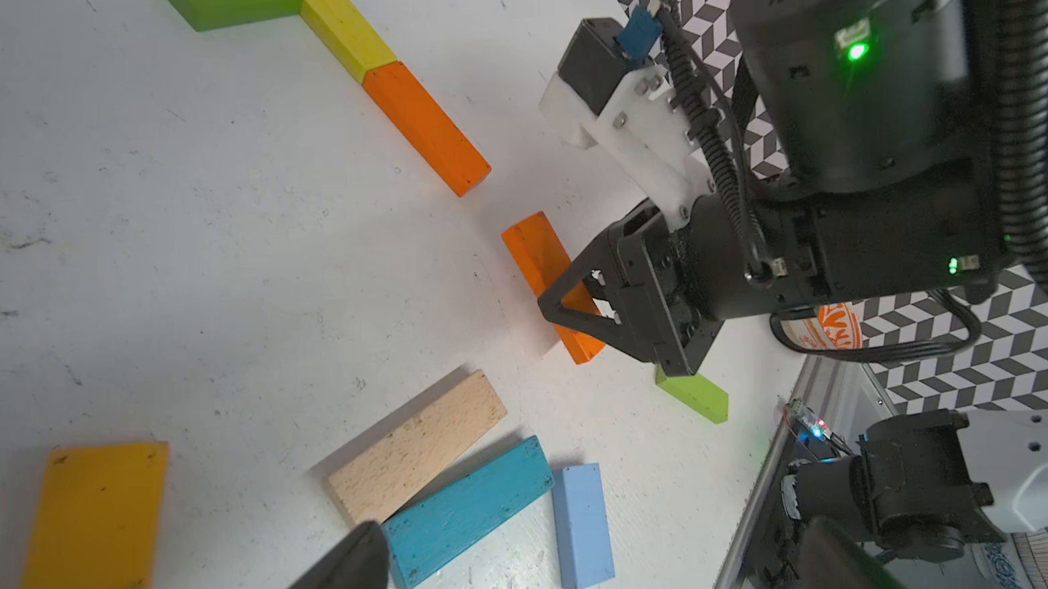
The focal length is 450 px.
With the gripper opened to 6 centimetres, will the pale wooden block near x=391, y=471 fit between the fingers? Answer: yes
How far are the yellow block near x=86, y=582 and the pale wooden block near x=391, y=471 from each other? Roughly is fine. Answer: ~10 centimetres
